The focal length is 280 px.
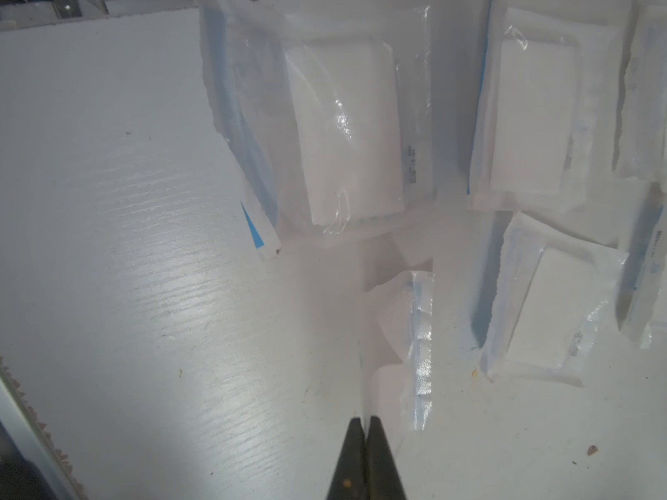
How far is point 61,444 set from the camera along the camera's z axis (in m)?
0.149

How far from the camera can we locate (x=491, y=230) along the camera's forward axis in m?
0.177

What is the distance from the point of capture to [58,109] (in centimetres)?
13.1

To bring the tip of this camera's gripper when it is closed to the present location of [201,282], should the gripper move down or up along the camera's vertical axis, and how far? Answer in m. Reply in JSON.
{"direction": "up", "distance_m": 0.038}

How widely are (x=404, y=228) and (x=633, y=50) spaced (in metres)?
0.190

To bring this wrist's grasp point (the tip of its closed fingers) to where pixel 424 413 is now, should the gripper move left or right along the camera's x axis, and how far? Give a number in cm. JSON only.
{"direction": "right", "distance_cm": 5.7}

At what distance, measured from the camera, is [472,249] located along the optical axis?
6.94 inches

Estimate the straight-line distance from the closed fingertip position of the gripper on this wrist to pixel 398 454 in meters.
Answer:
0.126

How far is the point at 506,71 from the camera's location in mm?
163

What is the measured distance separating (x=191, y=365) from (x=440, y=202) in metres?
0.169

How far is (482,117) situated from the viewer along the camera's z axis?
166 millimetres

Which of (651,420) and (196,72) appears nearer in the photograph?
(196,72)

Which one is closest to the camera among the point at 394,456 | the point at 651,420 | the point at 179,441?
the point at 179,441

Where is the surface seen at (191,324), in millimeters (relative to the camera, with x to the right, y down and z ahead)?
(-77, 39, 154)

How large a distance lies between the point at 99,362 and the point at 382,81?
7.96 inches

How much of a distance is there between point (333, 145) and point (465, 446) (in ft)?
0.707

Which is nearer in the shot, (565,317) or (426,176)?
(426,176)

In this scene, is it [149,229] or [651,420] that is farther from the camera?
[651,420]

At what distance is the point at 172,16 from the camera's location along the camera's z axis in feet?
0.435

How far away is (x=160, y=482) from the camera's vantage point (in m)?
0.160

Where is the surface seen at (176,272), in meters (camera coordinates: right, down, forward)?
(-0.081, 0.012, 0.150)

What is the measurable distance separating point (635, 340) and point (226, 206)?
0.291m

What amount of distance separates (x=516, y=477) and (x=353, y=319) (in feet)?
0.629

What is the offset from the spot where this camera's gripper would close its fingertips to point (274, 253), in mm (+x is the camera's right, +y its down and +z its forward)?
(-36, -53, 62)

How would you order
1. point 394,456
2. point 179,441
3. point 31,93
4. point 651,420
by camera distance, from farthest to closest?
point 651,420
point 394,456
point 179,441
point 31,93

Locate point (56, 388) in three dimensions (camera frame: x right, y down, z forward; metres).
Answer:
(-0.141, 0.066, 0.146)

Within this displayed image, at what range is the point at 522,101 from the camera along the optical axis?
0.546 ft
